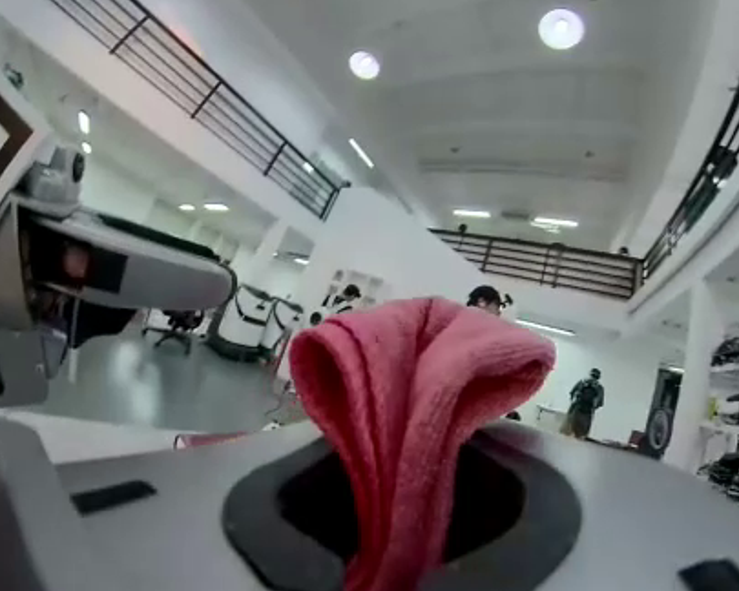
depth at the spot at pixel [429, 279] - 12.8 feet
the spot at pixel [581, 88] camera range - 10.0 feet
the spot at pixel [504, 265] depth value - 15.7 feet
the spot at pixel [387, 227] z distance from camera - 14.7 feet
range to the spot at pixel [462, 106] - 15.1 feet
